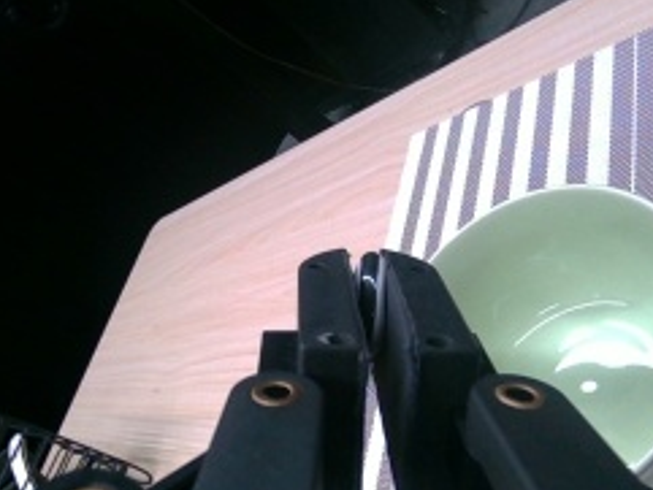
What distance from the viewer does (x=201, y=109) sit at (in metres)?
1.601

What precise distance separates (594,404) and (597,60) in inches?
8.25

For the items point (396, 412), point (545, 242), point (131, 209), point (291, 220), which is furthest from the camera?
point (131, 209)

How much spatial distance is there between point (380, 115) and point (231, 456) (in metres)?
0.467

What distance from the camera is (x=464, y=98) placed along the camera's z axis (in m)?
0.426

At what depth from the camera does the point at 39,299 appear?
48.89 inches

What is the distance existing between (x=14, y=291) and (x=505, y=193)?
115.6cm

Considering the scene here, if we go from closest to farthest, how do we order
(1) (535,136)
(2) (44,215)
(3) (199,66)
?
1. (1) (535,136)
2. (2) (44,215)
3. (3) (199,66)

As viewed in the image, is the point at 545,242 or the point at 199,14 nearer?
the point at 545,242

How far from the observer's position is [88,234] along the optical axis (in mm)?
1333

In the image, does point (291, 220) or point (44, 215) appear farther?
point (44, 215)

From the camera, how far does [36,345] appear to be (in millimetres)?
1225

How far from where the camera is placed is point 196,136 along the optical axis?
1577 millimetres

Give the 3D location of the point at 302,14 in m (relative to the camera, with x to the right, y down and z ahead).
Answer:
(-0.065, -0.605, 1.553)

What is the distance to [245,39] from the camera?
157.2 cm

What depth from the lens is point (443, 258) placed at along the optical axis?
253 mm

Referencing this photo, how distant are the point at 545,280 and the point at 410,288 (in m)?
0.175

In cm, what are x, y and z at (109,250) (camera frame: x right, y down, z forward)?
(-51.2, 1.3, 136.5)

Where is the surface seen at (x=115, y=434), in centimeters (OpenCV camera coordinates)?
(-21.1, 18.9, 57.3)

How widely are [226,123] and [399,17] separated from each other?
0.550m

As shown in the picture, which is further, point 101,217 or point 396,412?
point 101,217

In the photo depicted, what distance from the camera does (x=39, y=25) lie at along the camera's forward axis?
131.4cm

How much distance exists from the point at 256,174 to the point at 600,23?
0.371 meters
